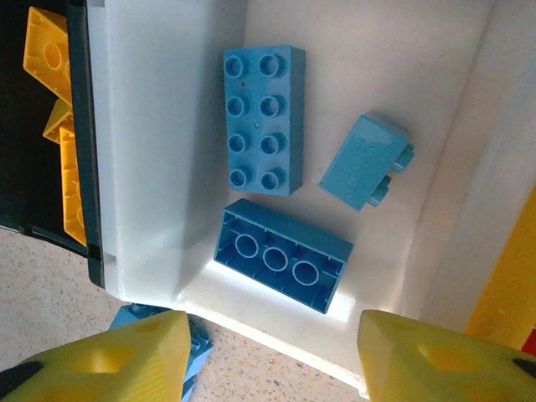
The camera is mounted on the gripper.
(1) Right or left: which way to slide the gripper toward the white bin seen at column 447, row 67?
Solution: right
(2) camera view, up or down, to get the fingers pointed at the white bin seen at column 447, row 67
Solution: up
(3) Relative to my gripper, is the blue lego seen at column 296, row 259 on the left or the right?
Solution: right
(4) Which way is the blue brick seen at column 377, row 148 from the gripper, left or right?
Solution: right
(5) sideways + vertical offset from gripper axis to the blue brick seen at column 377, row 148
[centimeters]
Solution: right: 3.7 and up: 3.9
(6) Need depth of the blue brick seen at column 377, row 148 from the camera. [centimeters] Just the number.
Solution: 11.6
